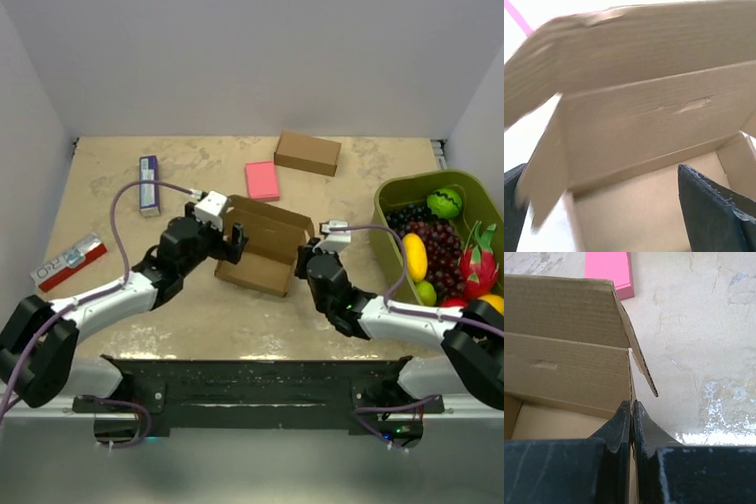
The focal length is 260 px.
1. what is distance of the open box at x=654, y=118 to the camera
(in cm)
17.8 cm
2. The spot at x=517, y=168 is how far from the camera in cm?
13.0 cm
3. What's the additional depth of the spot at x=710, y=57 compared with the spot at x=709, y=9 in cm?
2.8 cm
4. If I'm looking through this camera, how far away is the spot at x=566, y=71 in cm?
11.5 cm
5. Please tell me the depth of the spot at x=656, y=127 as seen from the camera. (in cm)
18.7 cm
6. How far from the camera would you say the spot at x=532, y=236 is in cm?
24.9 cm
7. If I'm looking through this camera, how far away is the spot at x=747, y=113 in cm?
22.4 cm
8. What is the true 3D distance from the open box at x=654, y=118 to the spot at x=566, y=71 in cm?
8.0 cm
